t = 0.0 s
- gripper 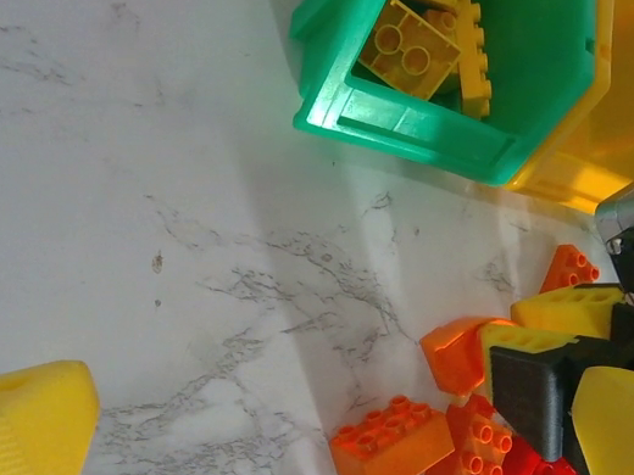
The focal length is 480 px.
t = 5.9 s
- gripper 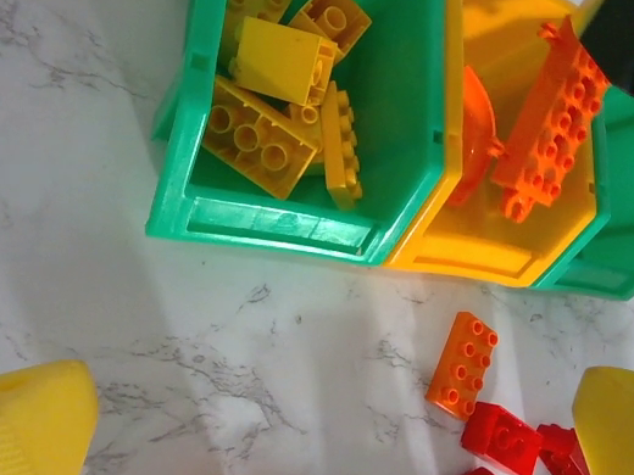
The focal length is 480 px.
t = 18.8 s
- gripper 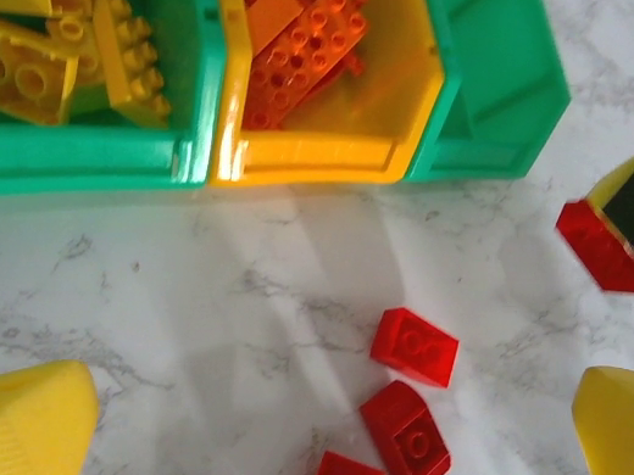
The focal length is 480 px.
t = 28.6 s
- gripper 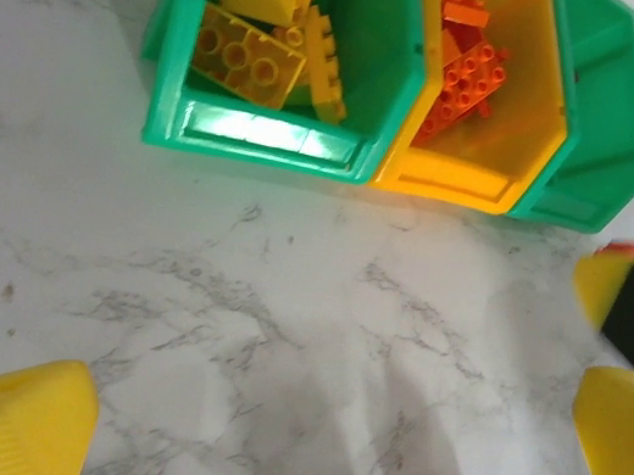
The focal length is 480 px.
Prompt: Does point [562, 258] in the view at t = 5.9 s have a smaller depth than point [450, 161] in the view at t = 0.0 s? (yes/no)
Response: no

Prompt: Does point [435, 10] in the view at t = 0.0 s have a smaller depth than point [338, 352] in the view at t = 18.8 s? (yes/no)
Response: yes

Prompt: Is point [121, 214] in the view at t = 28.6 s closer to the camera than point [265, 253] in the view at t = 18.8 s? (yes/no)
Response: yes

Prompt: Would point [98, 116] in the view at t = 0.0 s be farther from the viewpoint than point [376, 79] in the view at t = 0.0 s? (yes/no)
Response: no

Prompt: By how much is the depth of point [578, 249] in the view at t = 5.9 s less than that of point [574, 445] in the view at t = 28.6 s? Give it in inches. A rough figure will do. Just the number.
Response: 3

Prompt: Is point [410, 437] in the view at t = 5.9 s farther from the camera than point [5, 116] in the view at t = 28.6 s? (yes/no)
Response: yes

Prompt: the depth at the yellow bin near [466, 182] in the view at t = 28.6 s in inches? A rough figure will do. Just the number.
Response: 12

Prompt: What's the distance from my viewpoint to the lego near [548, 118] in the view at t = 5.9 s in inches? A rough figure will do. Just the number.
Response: 9

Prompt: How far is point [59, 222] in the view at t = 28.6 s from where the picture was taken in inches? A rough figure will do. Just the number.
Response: 8

